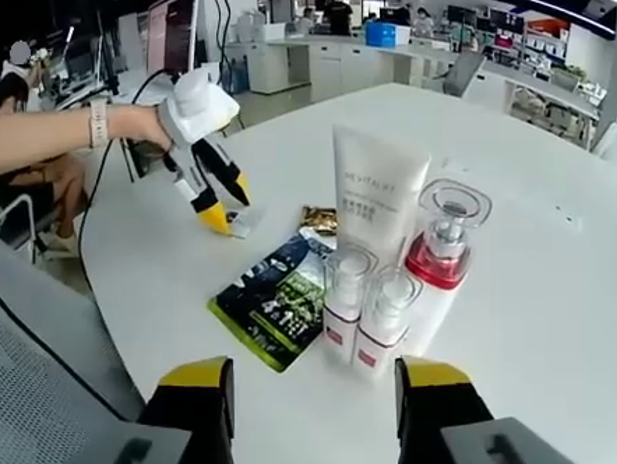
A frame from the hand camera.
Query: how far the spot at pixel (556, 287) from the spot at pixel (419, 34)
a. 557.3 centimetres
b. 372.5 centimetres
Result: a
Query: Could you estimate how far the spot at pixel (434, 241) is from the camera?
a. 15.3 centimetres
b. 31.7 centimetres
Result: a
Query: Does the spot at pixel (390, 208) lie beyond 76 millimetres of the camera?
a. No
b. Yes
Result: b
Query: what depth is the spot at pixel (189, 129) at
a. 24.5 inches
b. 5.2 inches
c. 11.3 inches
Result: c
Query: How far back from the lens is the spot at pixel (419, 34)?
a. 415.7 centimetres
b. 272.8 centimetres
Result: a
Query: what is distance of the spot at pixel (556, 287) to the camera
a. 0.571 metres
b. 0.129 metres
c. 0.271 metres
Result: c
